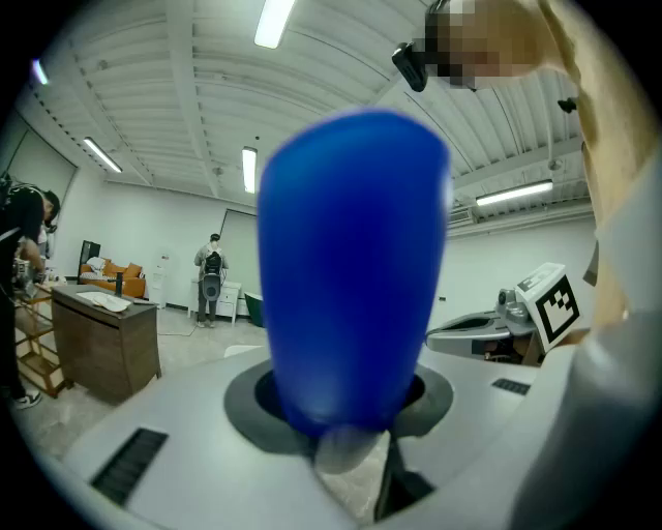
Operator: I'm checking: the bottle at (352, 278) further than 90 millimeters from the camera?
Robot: No.
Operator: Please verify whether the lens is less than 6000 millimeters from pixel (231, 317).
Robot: Yes.
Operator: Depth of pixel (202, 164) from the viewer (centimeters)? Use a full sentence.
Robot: The camera is separated from pixel (202, 164) by 173.9 centimeters.
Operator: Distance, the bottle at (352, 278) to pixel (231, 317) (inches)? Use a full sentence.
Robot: Measured in 3D, the distance from the bottle at (352, 278) to pixel (231, 317) is 151.7 inches.
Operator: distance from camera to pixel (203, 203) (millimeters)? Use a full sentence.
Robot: In this image, the depth of pixel (203, 203) is roughly 2854 millimeters.
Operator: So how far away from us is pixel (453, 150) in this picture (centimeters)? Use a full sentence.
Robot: From the lens, pixel (453, 150) is about 136.9 centimeters away.
